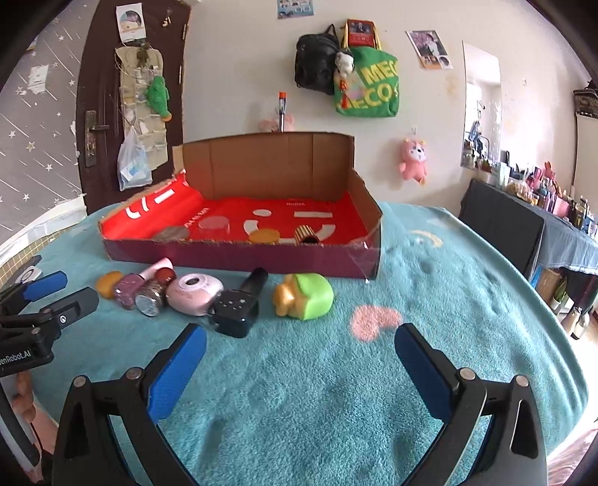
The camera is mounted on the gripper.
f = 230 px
Query: The point at (150,202) vs the point at (372,394), which is nearer the lens?
Result: The point at (372,394) is nearer the lens.
Query: Estimate how far the point at (372,394) lies from the point at (300,234) in the physical scene. Roughly is fine.
Result: Best guess: 190 mm.
Query: Quick one: depth of the point at (300,234)? Roughly is fine.
Result: About 267 mm from the camera.
Query: depth from camera for the point at (255,375)
Roughly is fine.
Result: Maybe 136 mm.
Query: how far away is the point at (196,399) from the camera in this shot
Roughly is fine.
Result: It's about 115 mm away.
